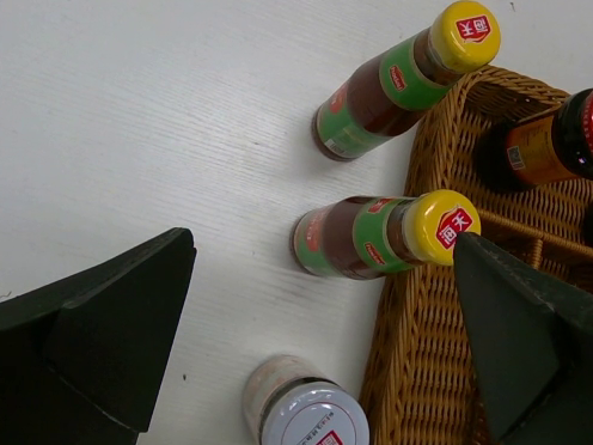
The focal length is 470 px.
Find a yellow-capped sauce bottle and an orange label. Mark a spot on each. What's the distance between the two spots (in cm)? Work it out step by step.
Yellow-capped sauce bottle: at (385, 97), depth ≈ 27.5 cm
Orange label: at (533, 160), depth ≈ 36.1 cm
Difference across the image ≈ 12.7 cm
Depth difference = 36.1 − 27.5 = 8.6 cm
Total distance = √(difference across the image² + depth difference²) = √(12.7² + 8.6²) = 15.3 cm
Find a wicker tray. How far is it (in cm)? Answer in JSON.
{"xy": [420, 400], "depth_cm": 37.9}
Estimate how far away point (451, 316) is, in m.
0.403
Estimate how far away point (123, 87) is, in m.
0.346
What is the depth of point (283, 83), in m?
0.387
